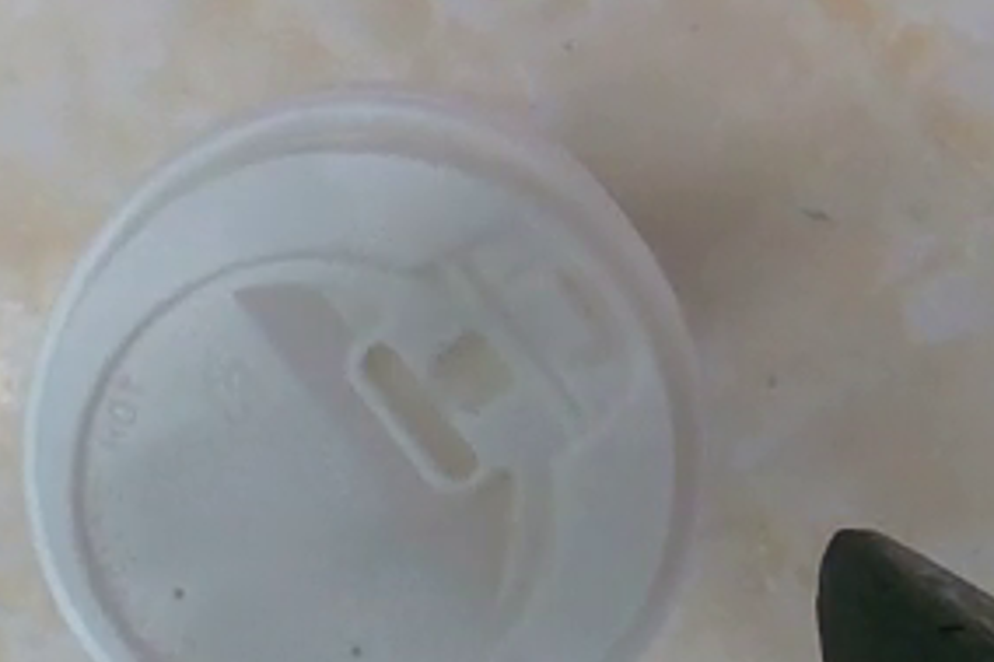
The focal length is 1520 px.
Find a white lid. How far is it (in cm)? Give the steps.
Pixel: (358, 415)
Edges: (29, 441), (691, 441)
Apparent size = 691 - 29 = 662 px
True size: about 8.1 cm
Depth = focal length * true size / apparent size = 1520 * 8.1 / 662 = 18.6 cm
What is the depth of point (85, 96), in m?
0.30
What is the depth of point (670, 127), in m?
0.30
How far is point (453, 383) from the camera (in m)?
0.18
